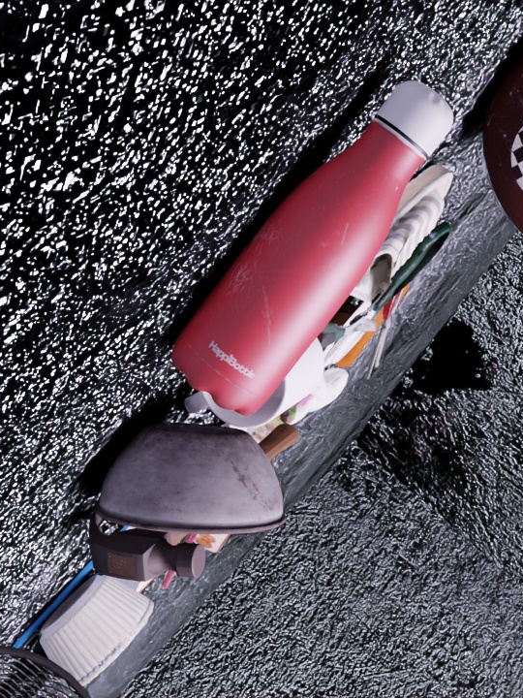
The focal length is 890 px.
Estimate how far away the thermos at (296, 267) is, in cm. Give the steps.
Edges: (439, 92), (203, 391)
Physical size across the view ≈ 24.6 cm
Size in pixels = √((439 - 203)² + (391 - 92)²) = 381 px
Depth = focal length · physical size / size in pixels = 890 · 24.6 / 381 = 57.5 cm
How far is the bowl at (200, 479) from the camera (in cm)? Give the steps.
Edges: (102, 485), (283, 493)
Physical size across the view ≈ 13.9 cm
Size in pixels = √((283 - 102)² + (493 - 485)²) = 181 px
Depth = focal length · physical size / size in pixels = 890 · 13.9 / 181 = 68.3 cm
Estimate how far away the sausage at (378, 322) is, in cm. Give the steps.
Edges: (408, 286), (338, 367)
Physical size across the view ≈ 14.3 cm
Size in pixels = √((408 - 338)² + (367 - 286)²) = 107 px
Depth = focal length · physical size / size in pixels = 890 · 14.3 / 107 = 118.9 cm
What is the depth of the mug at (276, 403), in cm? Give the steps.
Edges: (187, 410), (322, 348)
Physical size across the view ≈ 12.2 cm
Size in pixels = √((322 - 187)² + (410 - 348)²) = 149 px
Depth = focal length · physical size / size in pixels = 890 · 12.2 / 149 = 72.9 cm
